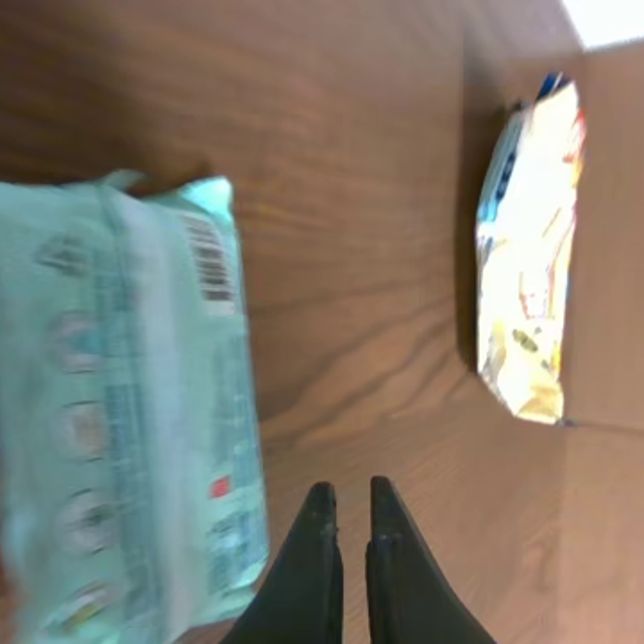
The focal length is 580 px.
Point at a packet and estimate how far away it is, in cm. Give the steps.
Pixel: (525, 217)
Endpoints: (512, 412), (536, 98)
Size in pixels = √((536 − 512)² + (412 − 98)²) = 315 px
Physical size ≈ 18.8 cm
Depth = focal length × physical size / size in pixels = 580 × 18.8 / 315 = 34.6 cm
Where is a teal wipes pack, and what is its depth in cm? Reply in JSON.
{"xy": [111, 330], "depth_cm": 12.6}
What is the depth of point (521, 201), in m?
0.339
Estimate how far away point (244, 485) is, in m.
0.159
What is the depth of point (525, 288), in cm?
35.2
